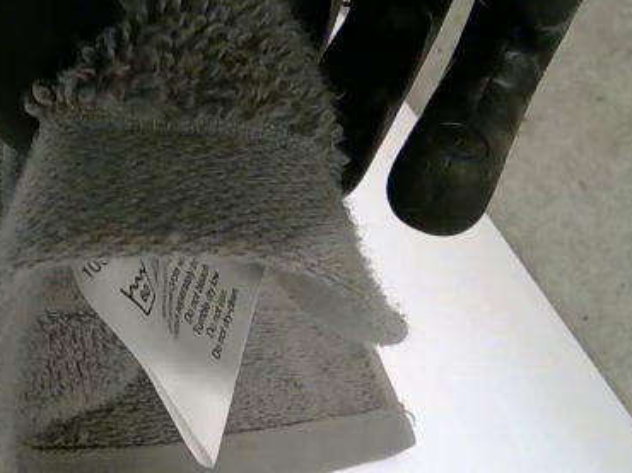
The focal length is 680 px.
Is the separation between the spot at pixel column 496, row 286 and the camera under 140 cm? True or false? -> True
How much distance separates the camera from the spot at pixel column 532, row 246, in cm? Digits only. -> 67.4
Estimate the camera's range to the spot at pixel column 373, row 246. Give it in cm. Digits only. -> 49.7
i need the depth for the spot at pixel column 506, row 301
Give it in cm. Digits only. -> 60.6
